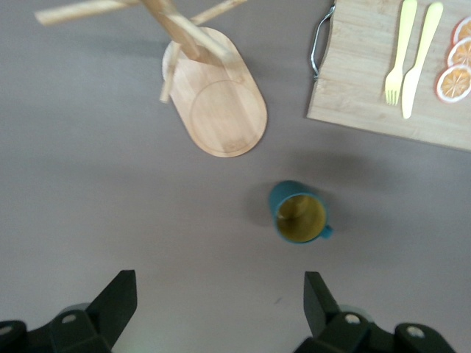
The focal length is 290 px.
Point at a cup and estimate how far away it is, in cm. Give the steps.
Pixel: (299, 213)
Endpoints: (291, 181), (306, 242)
Apparent size = sqrt((306 - 291)^2 + (242 - 181)^2) = 63 px
Physical size: about 10.7 cm
Distance = focal length * physical size / apparent size = 290 * 10.7 / 63 = 49.3 cm
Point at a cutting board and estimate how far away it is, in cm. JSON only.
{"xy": [347, 98], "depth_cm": 47.1}
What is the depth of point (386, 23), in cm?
44.5
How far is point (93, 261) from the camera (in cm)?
55.1
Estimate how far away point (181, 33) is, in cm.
32.6
